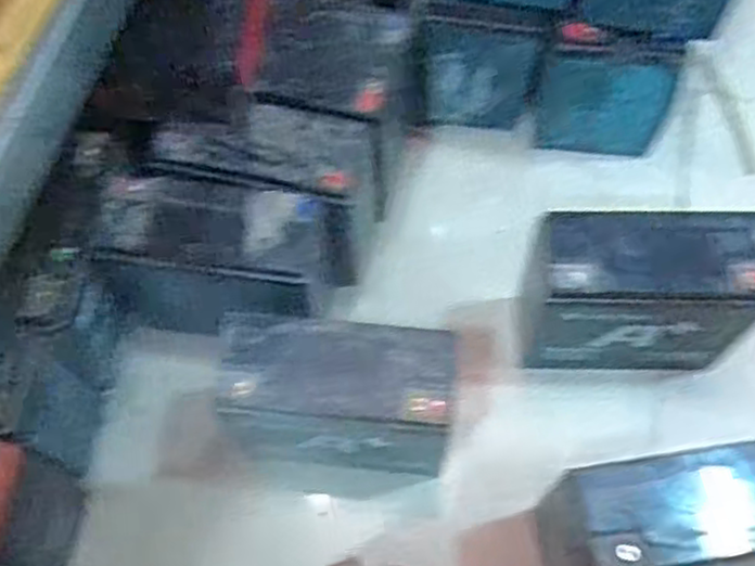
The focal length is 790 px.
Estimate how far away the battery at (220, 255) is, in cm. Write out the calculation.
Edges: (89, 248), (353, 277)
Physical span ≈ 22.7 cm
Span in pixels = √((353 - 89)² + (277 - 248)²) = 266 px
Depth = focal length · physical span / span in pixels = 790 · 22.7 / 266 = 67.4 cm
